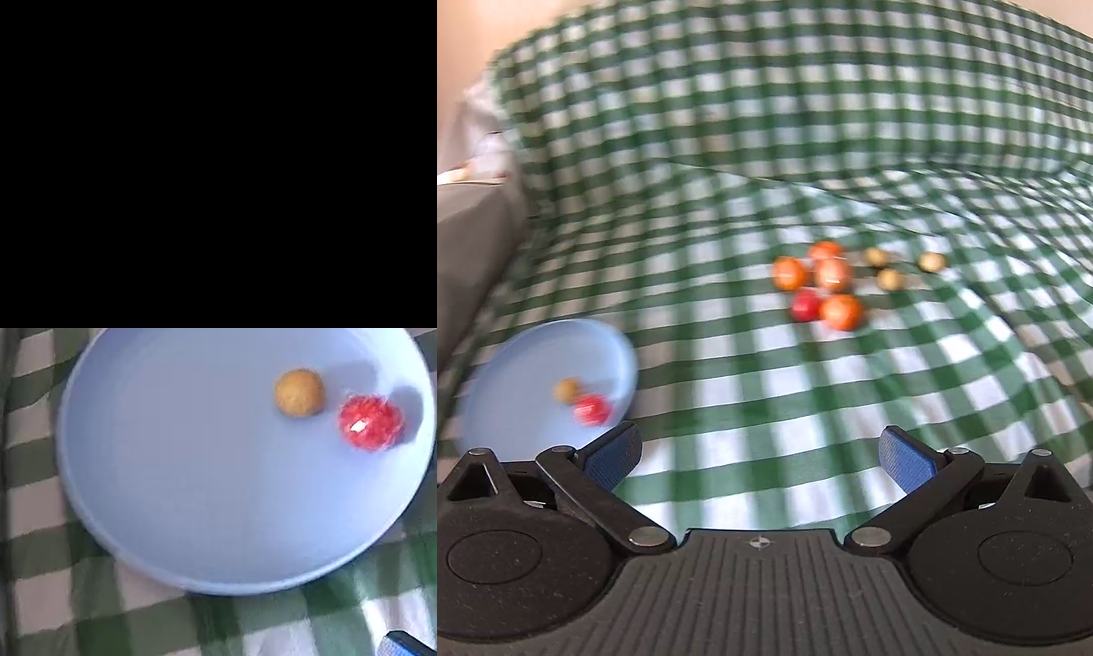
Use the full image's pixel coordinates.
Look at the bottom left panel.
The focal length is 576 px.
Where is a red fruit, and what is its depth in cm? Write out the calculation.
Location: (371, 422)
Edges: (339, 412), (400, 432)
Apparent size = sqrt((400 - 339)^2 + (432 - 412)^2) = 64 px
Real size ≈ 3.2 cm
Depth = focal length * real size / apparent size = 576 * 3.2 / 64 = 28.8 cm
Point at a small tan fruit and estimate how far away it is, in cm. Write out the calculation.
Location: (298, 392)
Edges: (275, 396), (323, 390)
Apparent size = sqrt((323 - 275)^2 + (396 - 390)^2) = 48 px
Real size ≈ 2.5 cm
Depth = focal length * real size / apparent size = 576 * 2.5 / 48 = 30.0 cm
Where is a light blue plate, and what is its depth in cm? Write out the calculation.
Location: (179, 476)
Edges: (69, 500), (422, 356)
Apparent size = sqrt((422 - 69)^2 + (500 - 356)^2) = 381 px
Real size ≈ 19.8 cm
Depth = focal length * real size / apparent size = 576 * 19.8 / 381 = 29.9 cm
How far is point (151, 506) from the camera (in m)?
0.29
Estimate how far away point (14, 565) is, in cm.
30.4
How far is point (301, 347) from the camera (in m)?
0.31
